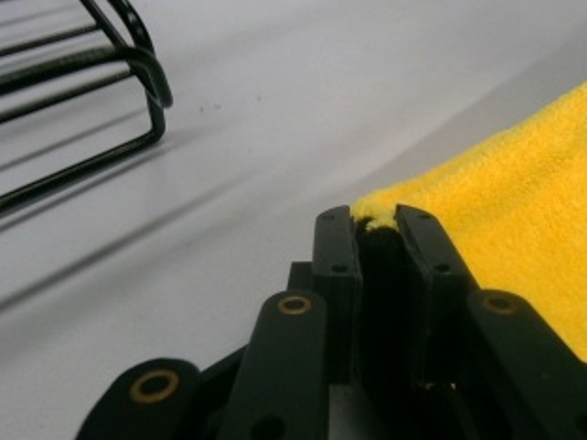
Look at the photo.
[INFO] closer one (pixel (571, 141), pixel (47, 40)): pixel (571, 141)
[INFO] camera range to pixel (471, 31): 0.19 meters
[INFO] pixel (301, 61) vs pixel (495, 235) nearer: pixel (495, 235)
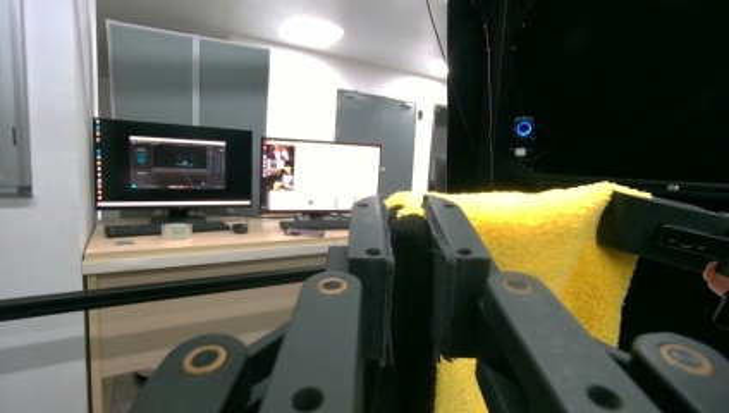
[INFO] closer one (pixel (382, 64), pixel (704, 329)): pixel (704, 329)
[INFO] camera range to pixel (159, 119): 1.74 meters
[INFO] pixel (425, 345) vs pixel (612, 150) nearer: pixel (425, 345)
